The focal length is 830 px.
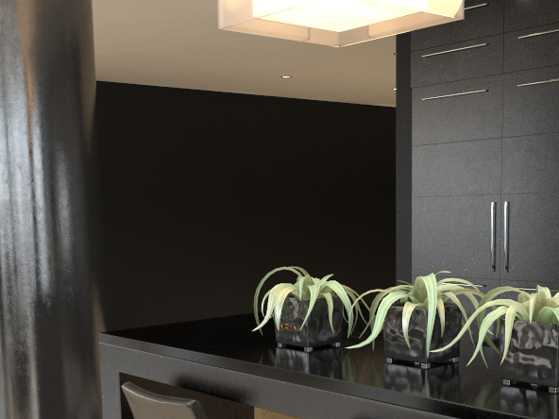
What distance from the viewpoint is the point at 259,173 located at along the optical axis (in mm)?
9591

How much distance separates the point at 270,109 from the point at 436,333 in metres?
7.75

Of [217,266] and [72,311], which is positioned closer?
[72,311]

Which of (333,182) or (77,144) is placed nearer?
(77,144)

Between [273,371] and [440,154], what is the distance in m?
3.70

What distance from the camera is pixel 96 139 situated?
4122 millimetres

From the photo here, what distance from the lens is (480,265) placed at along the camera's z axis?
535cm

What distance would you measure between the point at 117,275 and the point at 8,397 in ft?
15.5

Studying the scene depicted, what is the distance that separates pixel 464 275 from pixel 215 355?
3.41 meters

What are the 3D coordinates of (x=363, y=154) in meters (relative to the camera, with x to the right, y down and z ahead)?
(1.05, -0.68, 10.72)

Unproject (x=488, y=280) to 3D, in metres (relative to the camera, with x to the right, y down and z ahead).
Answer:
(1.32, 0.45, 5.30)

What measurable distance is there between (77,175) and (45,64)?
50 cm

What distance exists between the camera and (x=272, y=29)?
290 centimetres

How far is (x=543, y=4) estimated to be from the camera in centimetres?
504

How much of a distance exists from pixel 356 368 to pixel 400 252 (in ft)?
12.6

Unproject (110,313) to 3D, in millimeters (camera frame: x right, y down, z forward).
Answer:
(-1692, 1041, 8273)

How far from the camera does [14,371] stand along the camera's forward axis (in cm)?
363

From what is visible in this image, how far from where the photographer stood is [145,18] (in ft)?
18.8

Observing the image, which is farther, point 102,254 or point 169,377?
point 102,254

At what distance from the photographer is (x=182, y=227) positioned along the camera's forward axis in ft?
29.1

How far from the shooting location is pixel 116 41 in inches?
253

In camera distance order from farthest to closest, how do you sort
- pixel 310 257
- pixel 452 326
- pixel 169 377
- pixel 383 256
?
pixel 383 256 → pixel 310 257 → pixel 169 377 → pixel 452 326

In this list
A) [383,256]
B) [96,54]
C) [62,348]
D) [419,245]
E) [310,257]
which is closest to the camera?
[62,348]
